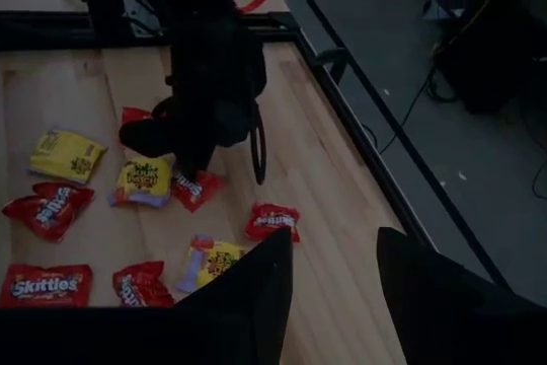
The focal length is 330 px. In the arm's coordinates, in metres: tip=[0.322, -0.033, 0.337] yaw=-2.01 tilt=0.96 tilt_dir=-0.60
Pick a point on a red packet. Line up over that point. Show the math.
Red packet: pixel (44, 287)
Going straight down, the gripper lands at: (247, 355)
Error right in the image ≈ -0.233 m
Error up in the image ≈ 0.058 m
Image right, in the arm's axes = (cos(yaw), sin(yaw)) = (cos(-2.01), sin(-2.01)) = (-0.425, -0.905)
Image up, in the arm's axes = (-sin(yaw), cos(yaw)) = (0.905, -0.425)
Move = error right × image right + error up × image up = -0.233 × (-0.425, -0.905) + 0.058 × (0.905, -0.425) = (0.152, 0.186) m
Goal = tip + move = (0.322, -0.033) + (0.152, 0.186) = (0.474, 0.153) m
Length of the move = √(0.152² + 0.186²) = 0.240 m
Lined up before moving (within 0.02 m)? 0.240 ≥ 0.02, so no
